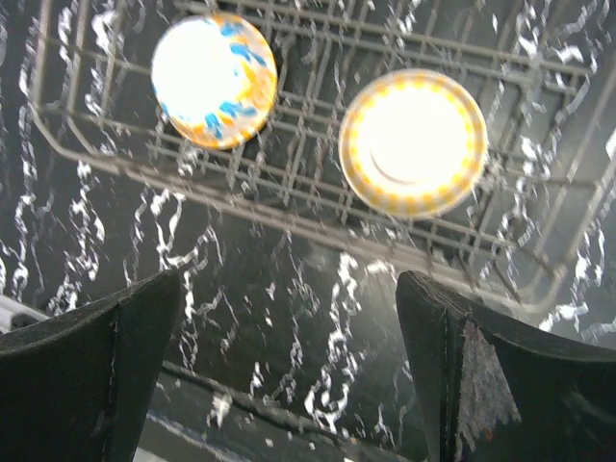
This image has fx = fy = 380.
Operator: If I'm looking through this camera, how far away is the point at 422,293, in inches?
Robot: 4.7
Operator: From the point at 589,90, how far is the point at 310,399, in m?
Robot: 0.376
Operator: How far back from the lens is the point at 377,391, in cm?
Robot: 37.9
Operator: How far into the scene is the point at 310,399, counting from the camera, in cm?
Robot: 40.2
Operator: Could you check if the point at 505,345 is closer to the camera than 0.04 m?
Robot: no
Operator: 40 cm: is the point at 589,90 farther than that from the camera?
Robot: no
